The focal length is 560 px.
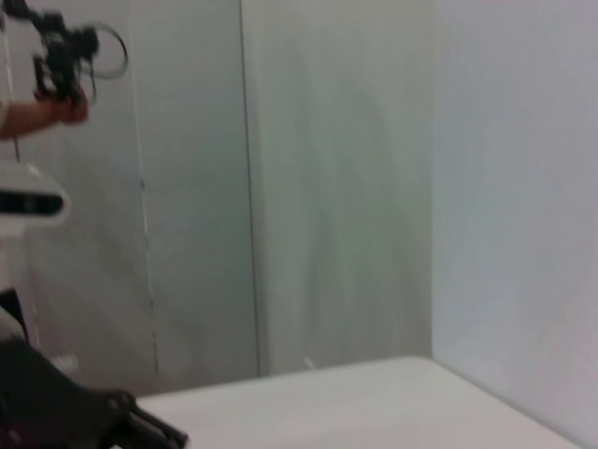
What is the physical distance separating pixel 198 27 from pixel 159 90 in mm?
194

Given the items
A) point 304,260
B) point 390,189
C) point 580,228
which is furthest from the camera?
point 304,260

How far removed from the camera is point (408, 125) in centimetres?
85.8

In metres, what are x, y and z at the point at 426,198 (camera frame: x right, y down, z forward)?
(0.179, -0.040, 0.835)

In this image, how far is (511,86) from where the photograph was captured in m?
0.617

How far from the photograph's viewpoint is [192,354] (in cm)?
163.9

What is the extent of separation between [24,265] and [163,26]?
719 mm

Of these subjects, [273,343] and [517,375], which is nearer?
[517,375]

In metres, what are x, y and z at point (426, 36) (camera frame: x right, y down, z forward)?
(0.170, -0.267, 0.800)

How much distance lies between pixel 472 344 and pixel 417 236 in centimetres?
20.5

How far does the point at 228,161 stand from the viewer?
1571mm

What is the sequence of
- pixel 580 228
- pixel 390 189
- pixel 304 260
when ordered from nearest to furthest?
pixel 580 228 → pixel 390 189 → pixel 304 260

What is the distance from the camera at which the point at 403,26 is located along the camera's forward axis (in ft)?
2.783

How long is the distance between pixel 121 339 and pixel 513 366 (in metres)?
1.212

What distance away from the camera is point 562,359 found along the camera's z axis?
580mm

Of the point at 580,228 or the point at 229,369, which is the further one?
the point at 229,369

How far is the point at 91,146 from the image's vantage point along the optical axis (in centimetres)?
148.5

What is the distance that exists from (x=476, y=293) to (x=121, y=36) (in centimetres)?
117.0

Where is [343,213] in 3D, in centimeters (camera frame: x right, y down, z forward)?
(7.3, -2.4, 109.0)

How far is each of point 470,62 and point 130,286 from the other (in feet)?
3.875

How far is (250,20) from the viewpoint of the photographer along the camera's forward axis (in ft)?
4.698

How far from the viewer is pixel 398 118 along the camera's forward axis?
0.880 meters

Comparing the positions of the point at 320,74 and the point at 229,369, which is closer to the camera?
the point at 320,74
